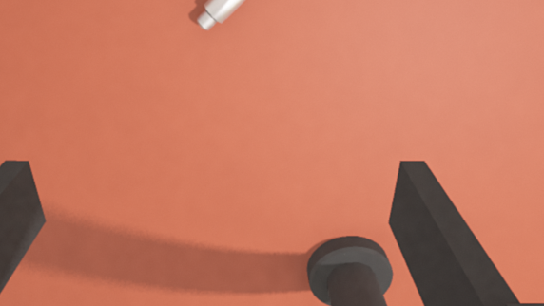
What is the forward (approach-axis) distance from the jaw tips to the plug? -> 236 mm
The distance from the gripper fingertips to the point at (220, 256) is what? -> 368 mm
The point at (241, 288): offset from the fingertips, in the hand frame? -> right 4 mm, down 322 mm and forward 244 mm
If I wanted my jaws lined up with the point at (265, 156), how far would I slide sideways? -> right 28 mm
Is the closest approach of the TCP's axis to the plug within 20 mm? True or false? -> true
